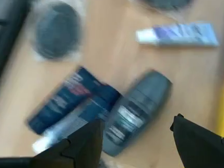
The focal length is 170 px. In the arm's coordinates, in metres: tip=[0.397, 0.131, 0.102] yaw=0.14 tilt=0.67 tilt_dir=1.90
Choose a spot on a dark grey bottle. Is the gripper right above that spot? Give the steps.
Dark grey bottle: pixel (138, 108)
Spot straight below the gripper: (141, 131)
Gap right in the picture ≈ -0.002 m
Gap up in the picture ≈ 0.022 m
Picture right, in the arm's axes = (cos(yaw), sin(yaw)) = (cos(0.14), sin(0.14)) = (0.990, 0.140)
Picture up, in the arm's axes = (-sin(yaw), cos(yaw)) = (-0.140, 0.990)
Move = gap right × picture right + gap up × picture up = -0.002 × (0.990, 0.140) + 0.022 × (-0.140, 0.990) = (-0.005, 0.021) m
New position = tip + move = (0.397, 0.131) + (-0.005, 0.021) = (0.392, 0.152) m
Length of the move = √((-0.005)² + 0.021²) = 0.022 m
Lined up (within 0.02 m)? 0.022 ≥ 0.02, so no
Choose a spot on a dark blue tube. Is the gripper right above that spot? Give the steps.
Dark blue tube: pixel (70, 103)
Spot straight below the gripper: (141, 131)
Gap right in the picture ≈ -0.091 m
Gap up in the picture ≈ 0.037 m
Picture right, in the arm's axes = (cos(yaw), sin(yaw)) = (cos(0.14), sin(0.14)) = (0.990, 0.140)
Picture up, in the arm's axes = (-sin(yaw), cos(yaw)) = (-0.140, 0.990)
Move = gap right × picture right + gap up × picture up = -0.091 × (0.990, 0.140) + 0.037 × (-0.140, 0.990) = (-0.095, 0.024) m
New position = tip + move = (0.397, 0.131) + (-0.095, 0.024) = (0.302, 0.155) m
Length of the move = √((-0.095)² + 0.024²) = 0.098 m
Lined up (within 0.02 m)? 0.098 ≥ 0.02, so no
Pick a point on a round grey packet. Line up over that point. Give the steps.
Round grey packet: pixel (58, 29)
Spot straight below the gripper: (141, 131)
Gap right in the picture ≈ -0.121 m
Gap up in the picture ≈ 0.153 m
Picture right, in the arm's axes = (cos(yaw), sin(yaw)) = (cos(0.14), sin(0.14)) = (0.990, 0.140)
Picture up, in the arm's axes = (-sin(yaw), cos(yaw)) = (-0.140, 0.990)
Move = gap right × picture right + gap up × picture up = -0.121 × (0.990, 0.140) + 0.153 × (-0.140, 0.990) = (-0.141, 0.135) m
New position = tip + move = (0.397, 0.131) + (-0.141, 0.135) = (0.256, 0.266) m
Length of the move = √((-0.141)² + 0.135²) = 0.195 m
Lined up before the move (within 0.02 m)? 0.195 ≥ 0.02, so no
